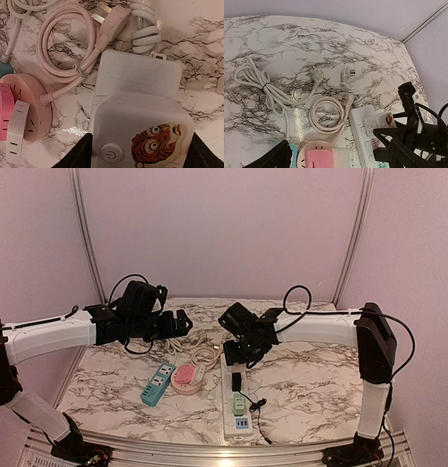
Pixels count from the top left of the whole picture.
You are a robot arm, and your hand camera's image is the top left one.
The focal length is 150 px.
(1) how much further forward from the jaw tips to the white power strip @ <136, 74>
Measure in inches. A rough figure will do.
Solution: 2 in
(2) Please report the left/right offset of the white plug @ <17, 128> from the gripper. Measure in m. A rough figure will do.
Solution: left 0.11 m
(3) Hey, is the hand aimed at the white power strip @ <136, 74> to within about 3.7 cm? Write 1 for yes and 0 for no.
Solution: 1
